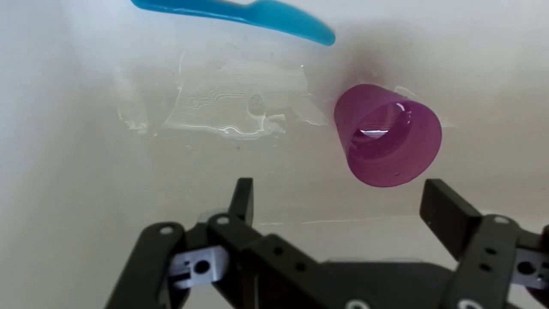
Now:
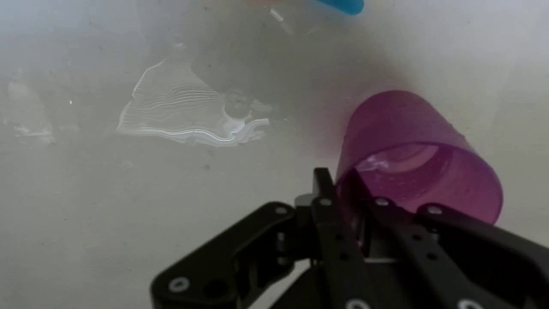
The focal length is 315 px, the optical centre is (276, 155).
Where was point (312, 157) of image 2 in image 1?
[311, 141]
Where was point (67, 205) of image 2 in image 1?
[149, 178]
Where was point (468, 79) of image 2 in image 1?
[419, 81]
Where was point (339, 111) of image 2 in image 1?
[327, 108]
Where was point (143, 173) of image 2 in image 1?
[197, 155]
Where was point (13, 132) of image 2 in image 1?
[120, 131]
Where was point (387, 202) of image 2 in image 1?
on the gripper
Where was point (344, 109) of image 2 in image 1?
[331, 106]
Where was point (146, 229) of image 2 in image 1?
[199, 195]
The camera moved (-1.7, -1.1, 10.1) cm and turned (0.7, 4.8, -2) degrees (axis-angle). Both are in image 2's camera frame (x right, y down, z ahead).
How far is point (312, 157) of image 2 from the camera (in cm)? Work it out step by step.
Match in image 1: (311, 141)
Lens distortion: small
Corrected for the turn = (311, 141) rotated by (-0.7, -4.8, 2) degrees = (285, 146)
Parallax in x = 285 − 312 = -27 px
Pixels from centre = 285 − 276 = 9 px
Depth = (focal length × move right − pixels from centre × move ahead) ÷ parallax = (315 × (-1.7) − 9 × 10.1) ÷ (-27) = (-535.5 − 90.9) ÷ (-27) = -626.4 ÷ (-27) = 23.2 cm
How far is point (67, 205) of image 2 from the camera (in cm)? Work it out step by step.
Match in image 1: (149, 178)
Lens distortion: small
Corrected for the turn = (149, 178) rotated by (-0.7, -4.8, 2) degrees = (116, 178)
Parallax in x = 116 − 67 = 49 px
Pixels from centre = 116 − 276 = -160 px
Depth = (focal length × move right − pixels from centre × move ahead) ÷ parallax = (315 × (-1.7) − (-160) × 10.1) ÷ 49 = (-535.5 − (-1616)) ÷ 49 = 1080.5 ÷ 49 = 22.1 cm
